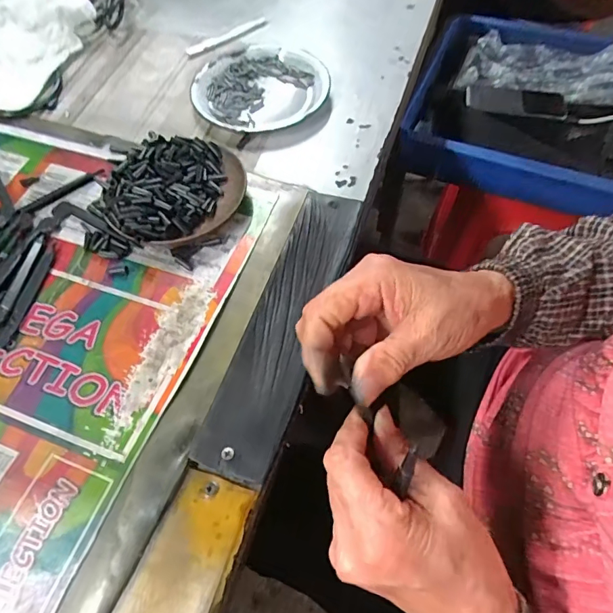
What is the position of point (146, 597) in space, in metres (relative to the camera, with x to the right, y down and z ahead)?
(-0.085, 0.154, 0.237)

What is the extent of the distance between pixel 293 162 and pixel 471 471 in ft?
1.006

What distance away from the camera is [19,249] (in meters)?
0.366

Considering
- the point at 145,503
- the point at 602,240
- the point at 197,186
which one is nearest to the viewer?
the point at 145,503

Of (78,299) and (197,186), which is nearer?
(78,299)

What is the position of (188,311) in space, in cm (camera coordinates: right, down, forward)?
(-8.6, 0.4, 32.8)

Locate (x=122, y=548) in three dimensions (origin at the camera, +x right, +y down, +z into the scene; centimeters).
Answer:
(-10.2, 13.4, 24.8)

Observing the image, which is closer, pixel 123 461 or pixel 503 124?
pixel 123 461

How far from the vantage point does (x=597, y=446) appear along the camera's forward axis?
25.3 centimetres

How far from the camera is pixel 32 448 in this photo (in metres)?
0.283

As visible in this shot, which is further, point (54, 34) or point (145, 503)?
point (54, 34)

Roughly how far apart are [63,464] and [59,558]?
0.052 metres

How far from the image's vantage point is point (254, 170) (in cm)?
40.7

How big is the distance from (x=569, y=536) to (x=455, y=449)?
30.1 cm

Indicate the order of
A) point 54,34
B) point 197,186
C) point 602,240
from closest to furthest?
point 602,240 → point 197,186 → point 54,34

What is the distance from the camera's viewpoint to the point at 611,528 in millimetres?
227

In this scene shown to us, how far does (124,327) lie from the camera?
1.071 feet

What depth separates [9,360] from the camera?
12.48 inches

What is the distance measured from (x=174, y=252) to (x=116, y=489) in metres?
0.176

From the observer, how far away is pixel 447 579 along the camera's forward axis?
0.647 ft

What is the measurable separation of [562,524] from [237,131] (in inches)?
15.66

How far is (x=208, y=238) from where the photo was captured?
360 mm

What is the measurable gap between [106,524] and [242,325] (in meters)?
0.146
